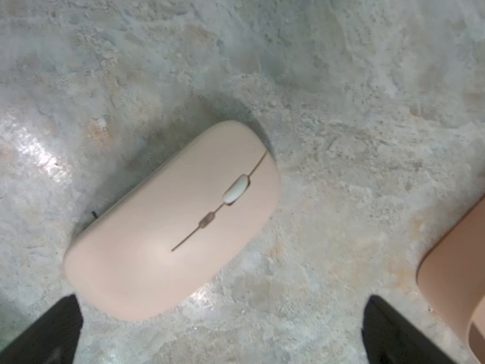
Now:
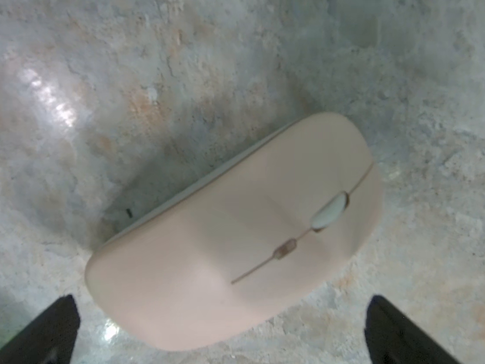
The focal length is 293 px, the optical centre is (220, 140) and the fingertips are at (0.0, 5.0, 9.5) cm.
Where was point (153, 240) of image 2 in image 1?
[111, 227]
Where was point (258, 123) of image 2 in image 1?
[183, 135]
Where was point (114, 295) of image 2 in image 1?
[85, 280]
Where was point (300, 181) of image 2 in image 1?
[212, 170]
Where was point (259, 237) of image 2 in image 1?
[188, 214]
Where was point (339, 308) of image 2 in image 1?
[275, 274]
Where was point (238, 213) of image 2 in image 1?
[169, 198]
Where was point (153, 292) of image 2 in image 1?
[115, 269]
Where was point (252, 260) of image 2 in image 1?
[184, 231]
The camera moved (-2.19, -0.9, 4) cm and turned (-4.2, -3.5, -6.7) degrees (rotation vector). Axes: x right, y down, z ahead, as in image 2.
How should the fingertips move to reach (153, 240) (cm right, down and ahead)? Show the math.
In image 1: (111, 227)
Lens distortion: small
Without the rotation = (111, 227) rotated by (4.2, 3.5, 6.7) degrees = (125, 191)
Shift in y = 191 - 240 = -49 px
Pixels from centre = 191 - 140 = 51 px
Depth = (focal length * move down - pixels from centre * move ahead) / shift = (293 * (-0.9) - 51 * 4) / (-49) = (-263.7 - 204) / (-49) = -467.7 / (-49) = 9.5 cm
Right of the camera ≈ -2.2 cm
Down from the camera ≈ 3.0 cm
From the fingertips = (right, down, depth) - fingertips = (-2.2, 3.0, 9.5) - (0.0, 5.0, 9.5) = (-2.2, -2.0, 0.0) cm
Is that point where the fingertips would close? maybe
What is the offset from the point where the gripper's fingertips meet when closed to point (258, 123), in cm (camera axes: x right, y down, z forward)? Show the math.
In image 1: (183, 135)
Lens distortion: small
Without the rotation = (183, 135) rotated by (4.2, 3.5, 6.7) degrees = (203, 110)
Shift in x = 203 - 258 = -55 px
Pixels from centre = 203 - 220 = -17 px
Depth = (focal length * move right - pixels from centre * move ahead) / shift = (293 * (-2.19) - (-17) * 4) / (-55) = (-641.67 - (-68)) / (-55) = -573.67 / (-55) = 10.4 cm
Right of the camera = (x - centre x) * depth / focal length = (258 - 220) * 10.4 / 293 = 1.3 cm
Down from the camera = (y - centre y) * depth / focal length = (123 - 140) * 10.4 / 293 = -0.6 cm
From the fingertips = (right, down, depth) - fingertips = (1.3, -0.6, 10.4) - (0.0, 5.0, 9.5) = (1.3, -5.6, 0.9) cm
Is that point where the fingertips would close? no
